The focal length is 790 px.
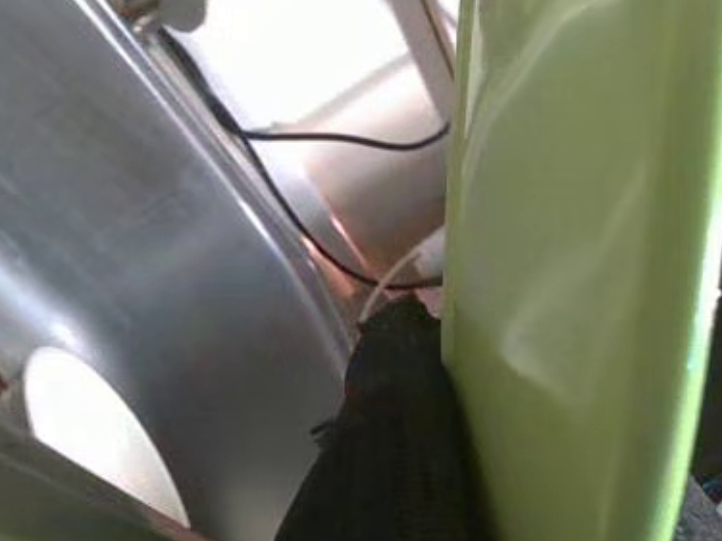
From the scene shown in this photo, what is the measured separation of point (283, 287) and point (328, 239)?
196 millimetres

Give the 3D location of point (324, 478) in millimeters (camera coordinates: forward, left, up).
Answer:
(68, 3, -18)

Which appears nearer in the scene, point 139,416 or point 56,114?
point 56,114

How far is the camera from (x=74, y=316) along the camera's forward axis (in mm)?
571

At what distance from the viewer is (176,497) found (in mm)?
541

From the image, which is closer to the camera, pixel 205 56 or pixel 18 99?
pixel 18 99

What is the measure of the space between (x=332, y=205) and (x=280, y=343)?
22.7 cm

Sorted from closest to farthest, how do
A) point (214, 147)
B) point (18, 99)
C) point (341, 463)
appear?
point (341, 463)
point (18, 99)
point (214, 147)

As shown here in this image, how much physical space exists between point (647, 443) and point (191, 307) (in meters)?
0.570

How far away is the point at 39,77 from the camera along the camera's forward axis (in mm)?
475

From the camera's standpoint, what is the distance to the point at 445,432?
70mm

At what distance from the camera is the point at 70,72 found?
48.0cm

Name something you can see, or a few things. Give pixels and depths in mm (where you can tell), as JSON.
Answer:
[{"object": "plate", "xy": [607, 251]}, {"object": "white dish", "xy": [97, 432], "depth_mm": 488}]

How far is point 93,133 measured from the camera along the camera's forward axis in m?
0.513

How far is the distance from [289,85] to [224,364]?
0.816ft

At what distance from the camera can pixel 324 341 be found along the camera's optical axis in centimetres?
60.0

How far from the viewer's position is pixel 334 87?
695 mm

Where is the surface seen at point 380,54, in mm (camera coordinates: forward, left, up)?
(686, -17, 189)
